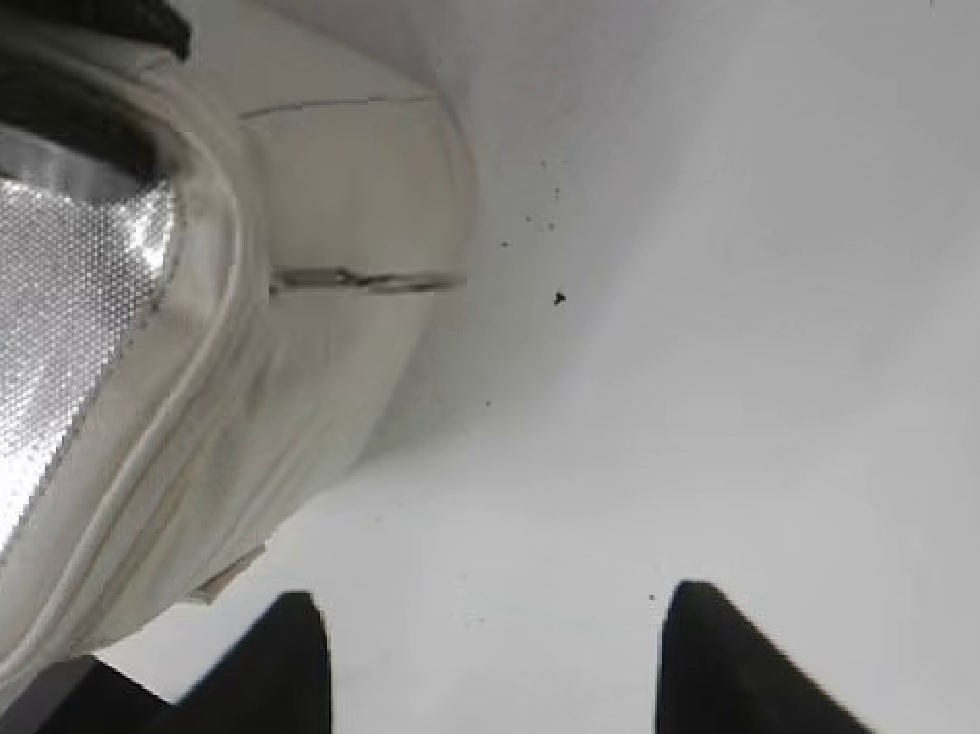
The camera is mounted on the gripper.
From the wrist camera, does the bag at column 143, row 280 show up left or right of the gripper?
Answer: left
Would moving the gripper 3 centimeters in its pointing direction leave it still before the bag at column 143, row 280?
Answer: yep
